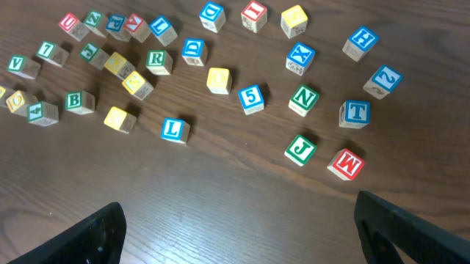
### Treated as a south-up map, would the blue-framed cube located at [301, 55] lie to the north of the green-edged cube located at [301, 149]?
No.

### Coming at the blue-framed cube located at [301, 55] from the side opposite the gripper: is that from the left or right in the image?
Right.

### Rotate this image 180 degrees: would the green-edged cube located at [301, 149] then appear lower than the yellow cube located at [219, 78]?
No.

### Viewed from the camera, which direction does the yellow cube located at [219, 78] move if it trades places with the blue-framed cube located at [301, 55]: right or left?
Right.

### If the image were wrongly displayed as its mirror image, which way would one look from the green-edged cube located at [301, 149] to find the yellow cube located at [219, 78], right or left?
Right.

